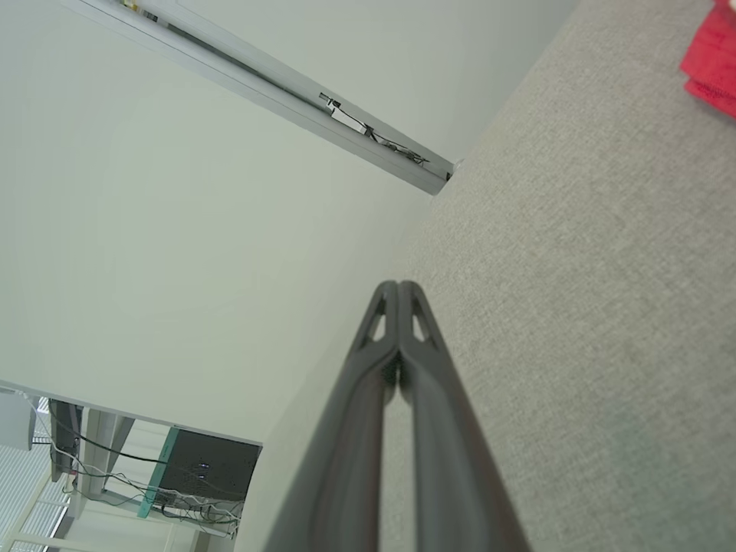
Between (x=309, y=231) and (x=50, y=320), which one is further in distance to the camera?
(x=50, y=320)

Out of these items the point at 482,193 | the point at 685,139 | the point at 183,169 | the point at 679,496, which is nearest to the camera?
the point at 679,496

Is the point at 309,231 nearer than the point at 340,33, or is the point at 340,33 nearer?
the point at 340,33

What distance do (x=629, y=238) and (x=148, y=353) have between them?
102.5 cm

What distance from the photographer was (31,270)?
78.6 centimetres

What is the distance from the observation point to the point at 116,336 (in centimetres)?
89.7

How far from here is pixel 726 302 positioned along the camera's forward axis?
11.1cm

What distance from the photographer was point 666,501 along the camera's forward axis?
10.8cm

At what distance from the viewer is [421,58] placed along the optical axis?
56.8 centimetres

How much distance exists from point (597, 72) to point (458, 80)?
0.415 m

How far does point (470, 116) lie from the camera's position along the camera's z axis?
24.27 inches

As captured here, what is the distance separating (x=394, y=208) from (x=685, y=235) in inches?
23.90

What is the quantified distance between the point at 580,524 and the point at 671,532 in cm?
3.2

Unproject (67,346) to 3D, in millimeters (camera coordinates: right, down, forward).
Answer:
(-690, 161, 910)

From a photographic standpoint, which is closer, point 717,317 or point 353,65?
point 717,317

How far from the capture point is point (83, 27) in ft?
1.805

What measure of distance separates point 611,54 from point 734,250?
157 mm

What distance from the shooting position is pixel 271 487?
54.7 centimetres

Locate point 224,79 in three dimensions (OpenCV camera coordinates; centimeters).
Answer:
(-22.0, -30.3, 59.0)

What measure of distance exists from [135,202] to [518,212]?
71.0 cm

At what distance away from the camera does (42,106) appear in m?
0.609

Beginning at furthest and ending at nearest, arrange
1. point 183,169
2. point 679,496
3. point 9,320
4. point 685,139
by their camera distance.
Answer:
1. point 9,320
2. point 183,169
3. point 685,139
4. point 679,496

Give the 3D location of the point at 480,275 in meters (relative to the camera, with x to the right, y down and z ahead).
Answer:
(0.074, -0.001, 0.242)
